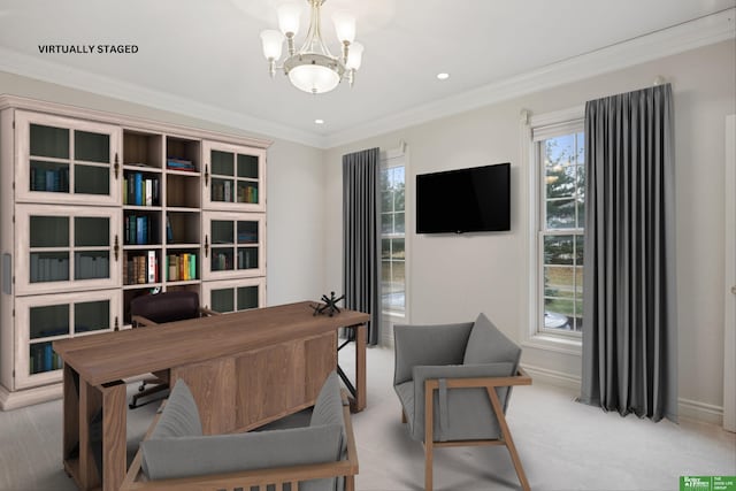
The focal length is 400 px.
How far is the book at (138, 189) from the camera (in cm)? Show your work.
Edges: (138, 173), (139, 205)
Real size ≈ 28.9 cm
Apparent size = √((139 − 138)² + (205 − 173)²) = 32 px
Depth = focal length × real size ÷ apparent size = 400 × 28.9 ÷ 32 = 361.2 cm
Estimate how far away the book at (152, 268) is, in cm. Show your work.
Edges: (152, 250), (152, 282)
Real size ≈ 29.5 cm
Apparent size = 282 − 250 = 32 px
Depth = focal length × real size ÷ apparent size = 400 × 29.5 ÷ 32 = 368.8 cm
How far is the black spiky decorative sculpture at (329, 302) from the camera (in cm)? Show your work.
Edges: (313, 308), (341, 308)
Real size ≈ 20.8 cm
Apparent size = 341 − 313 = 28 px
Depth = focal length × real size ÷ apparent size = 400 × 20.8 ÷ 28 = 297.1 cm
